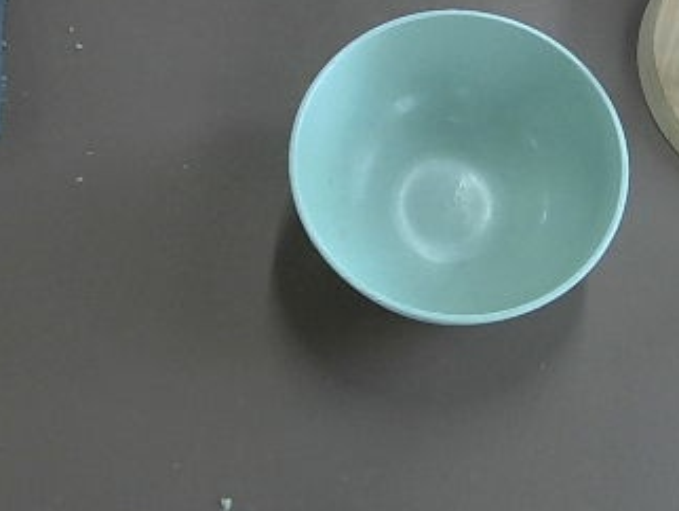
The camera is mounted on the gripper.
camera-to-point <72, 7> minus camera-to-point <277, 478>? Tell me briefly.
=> Point <72, 7> sits deeper in the scene than point <277, 478>, by 0.070m.
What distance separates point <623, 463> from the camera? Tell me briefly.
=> By my estimate, point <623, 463> is 0.397m from the camera.
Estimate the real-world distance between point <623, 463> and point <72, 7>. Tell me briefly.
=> The distance separating point <623, 463> and point <72, 7> is roughly 0.326m.
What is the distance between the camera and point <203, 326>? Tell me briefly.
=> The distance between the lens and point <203, 326> is 0.422m.
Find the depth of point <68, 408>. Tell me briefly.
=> From the viewpoint of this photo, point <68, 408> is 0.414m away.
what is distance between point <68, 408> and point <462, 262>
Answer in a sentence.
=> The segment joining point <68, 408> and point <462, 262> has a length of 0.172m.
